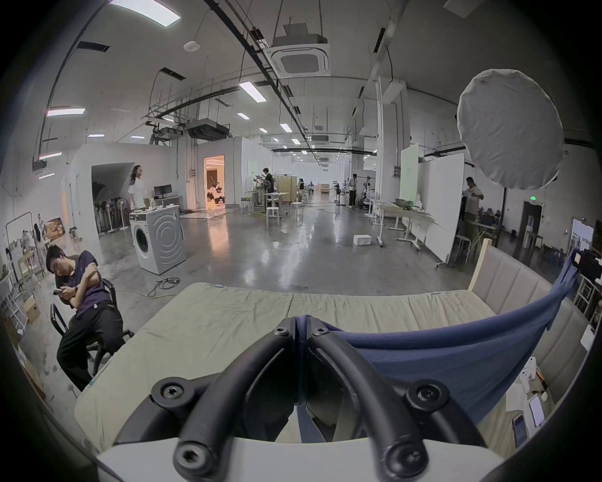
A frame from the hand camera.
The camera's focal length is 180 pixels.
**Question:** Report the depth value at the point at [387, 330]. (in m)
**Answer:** 0.695 m

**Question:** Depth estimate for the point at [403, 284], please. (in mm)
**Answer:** 1915 mm

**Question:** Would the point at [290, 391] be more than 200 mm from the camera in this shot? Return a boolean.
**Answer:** false

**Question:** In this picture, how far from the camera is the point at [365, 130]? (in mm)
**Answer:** 5774 mm

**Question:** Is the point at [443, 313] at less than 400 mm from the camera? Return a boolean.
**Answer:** false

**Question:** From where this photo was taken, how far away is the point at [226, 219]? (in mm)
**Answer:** 5052 mm

